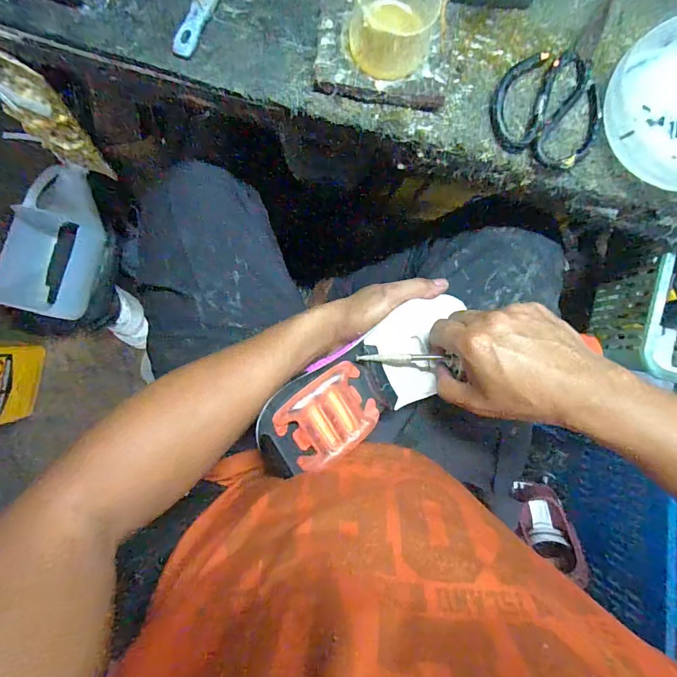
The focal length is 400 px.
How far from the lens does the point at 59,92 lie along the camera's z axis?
0.399 metres

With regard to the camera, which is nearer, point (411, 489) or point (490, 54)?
point (411, 489)

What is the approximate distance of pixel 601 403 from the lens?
11.27 inches

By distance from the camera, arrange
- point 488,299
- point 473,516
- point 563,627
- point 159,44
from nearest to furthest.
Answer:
point 563,627 < point 473,516 < point 159,44 < point 488,299

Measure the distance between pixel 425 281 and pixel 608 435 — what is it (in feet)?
0.628

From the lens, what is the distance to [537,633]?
0.219 meters

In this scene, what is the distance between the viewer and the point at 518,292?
0.443 metres

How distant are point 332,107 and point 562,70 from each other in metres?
0.217

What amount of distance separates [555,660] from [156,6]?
543 mm

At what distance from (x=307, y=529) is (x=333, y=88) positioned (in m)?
0.356

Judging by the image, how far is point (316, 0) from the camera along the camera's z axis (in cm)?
35.5

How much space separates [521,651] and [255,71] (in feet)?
1.487

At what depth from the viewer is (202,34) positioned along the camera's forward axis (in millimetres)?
343

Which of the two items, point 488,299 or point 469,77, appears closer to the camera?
point 469,77

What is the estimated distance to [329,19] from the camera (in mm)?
349

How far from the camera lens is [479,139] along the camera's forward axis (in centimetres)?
36.5

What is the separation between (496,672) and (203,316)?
1.174 ft

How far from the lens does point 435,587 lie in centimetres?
24.6

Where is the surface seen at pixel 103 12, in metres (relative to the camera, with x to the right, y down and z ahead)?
(-0.203, -0.281, 0.337)

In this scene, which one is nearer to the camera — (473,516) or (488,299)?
(473,516)

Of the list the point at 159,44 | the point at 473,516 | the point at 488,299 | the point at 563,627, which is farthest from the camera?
the point at 488,299

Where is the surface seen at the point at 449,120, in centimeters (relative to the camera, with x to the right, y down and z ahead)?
(10.1, -20.0, 36.4)

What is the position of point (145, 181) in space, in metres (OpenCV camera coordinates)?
(-0.192, -0.156, 0.394)
